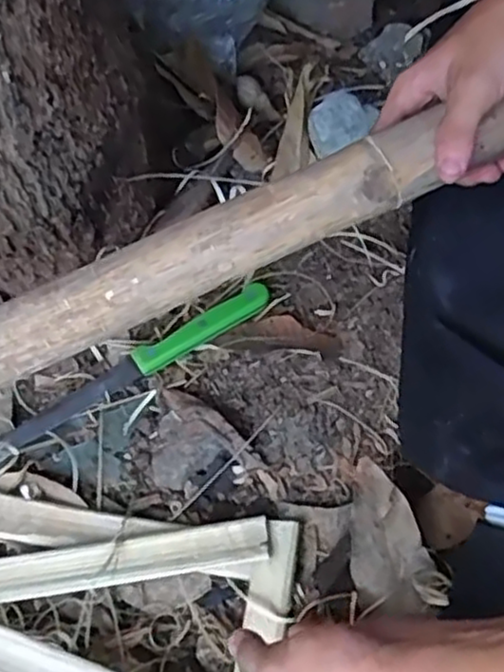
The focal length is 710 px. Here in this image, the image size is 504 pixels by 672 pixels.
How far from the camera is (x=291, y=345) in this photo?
21.80 inches

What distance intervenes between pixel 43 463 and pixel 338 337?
239 mm

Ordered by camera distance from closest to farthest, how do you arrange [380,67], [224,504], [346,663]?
[346,663]
[224,504]
[380,67]

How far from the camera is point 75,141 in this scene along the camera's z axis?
0.47 meters

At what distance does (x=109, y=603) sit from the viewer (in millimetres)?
488

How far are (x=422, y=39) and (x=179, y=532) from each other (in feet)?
1.80

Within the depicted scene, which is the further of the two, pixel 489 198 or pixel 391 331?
pixel 391 331

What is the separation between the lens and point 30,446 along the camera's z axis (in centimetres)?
53.8

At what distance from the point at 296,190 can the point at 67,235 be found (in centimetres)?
20.5

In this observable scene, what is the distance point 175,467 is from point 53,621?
0.12m

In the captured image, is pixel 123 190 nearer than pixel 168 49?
Yes

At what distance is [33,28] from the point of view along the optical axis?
38.3 cm

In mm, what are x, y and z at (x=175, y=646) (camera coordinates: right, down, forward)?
(-48, 199, 484)

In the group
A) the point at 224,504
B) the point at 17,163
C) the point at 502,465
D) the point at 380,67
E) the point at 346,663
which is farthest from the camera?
the point at 380,67

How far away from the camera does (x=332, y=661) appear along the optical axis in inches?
12.99

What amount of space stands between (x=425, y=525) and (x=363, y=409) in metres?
0.10

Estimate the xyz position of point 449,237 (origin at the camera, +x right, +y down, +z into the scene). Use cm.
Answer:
(13.1, -6.5, 45.6)

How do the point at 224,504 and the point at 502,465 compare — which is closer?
the point at 502,465

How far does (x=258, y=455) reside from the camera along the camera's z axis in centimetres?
52.7

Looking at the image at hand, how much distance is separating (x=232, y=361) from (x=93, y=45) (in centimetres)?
25.1

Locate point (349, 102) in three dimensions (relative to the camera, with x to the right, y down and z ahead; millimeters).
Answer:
(90, -216, 635)

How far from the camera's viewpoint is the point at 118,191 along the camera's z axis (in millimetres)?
538

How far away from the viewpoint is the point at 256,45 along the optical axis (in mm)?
714
